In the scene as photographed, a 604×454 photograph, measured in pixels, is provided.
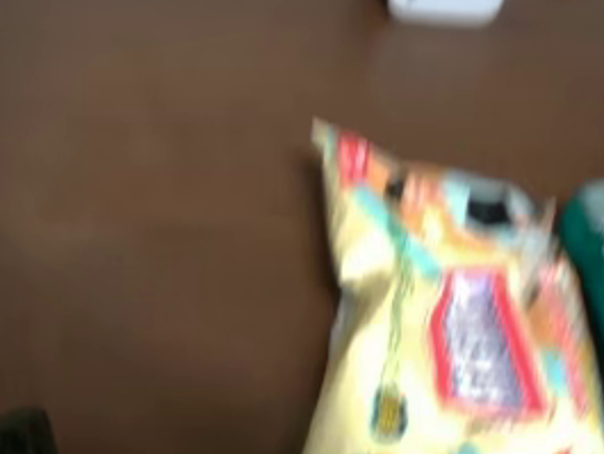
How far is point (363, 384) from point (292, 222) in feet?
0.43

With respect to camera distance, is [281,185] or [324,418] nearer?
[324,418]

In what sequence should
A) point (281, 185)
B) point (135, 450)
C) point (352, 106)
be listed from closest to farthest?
1. point (135, 450)
2. point (281, 185)
3. point (352, 106)

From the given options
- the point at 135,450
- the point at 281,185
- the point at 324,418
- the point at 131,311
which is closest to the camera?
the point at 324,418

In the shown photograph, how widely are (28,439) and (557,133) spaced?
1.329 feet

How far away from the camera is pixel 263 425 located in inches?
11.30

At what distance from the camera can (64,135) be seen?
0.38 metres

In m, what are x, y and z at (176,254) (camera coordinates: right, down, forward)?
(-0.054, 0.012, 0.339)

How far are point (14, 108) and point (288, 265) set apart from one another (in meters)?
0.17

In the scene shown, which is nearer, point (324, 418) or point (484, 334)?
point (324, 418)

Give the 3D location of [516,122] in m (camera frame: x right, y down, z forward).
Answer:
(0.133, -0.065, 0.445)

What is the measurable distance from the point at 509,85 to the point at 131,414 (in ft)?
1.04

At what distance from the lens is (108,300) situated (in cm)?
31.8

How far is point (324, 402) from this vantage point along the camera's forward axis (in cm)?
24.6

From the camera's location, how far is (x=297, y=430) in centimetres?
28.7

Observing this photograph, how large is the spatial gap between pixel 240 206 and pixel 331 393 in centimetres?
14.1

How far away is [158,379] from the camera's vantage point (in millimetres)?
296

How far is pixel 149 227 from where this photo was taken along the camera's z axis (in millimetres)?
349

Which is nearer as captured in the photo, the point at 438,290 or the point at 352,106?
the point at 438,290

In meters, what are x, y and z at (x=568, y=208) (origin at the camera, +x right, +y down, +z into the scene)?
(0.136, -0.009, 0.363)

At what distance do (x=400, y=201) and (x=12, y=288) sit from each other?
0.16m

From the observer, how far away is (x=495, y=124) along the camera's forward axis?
0.44 m

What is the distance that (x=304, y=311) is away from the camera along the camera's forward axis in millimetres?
326
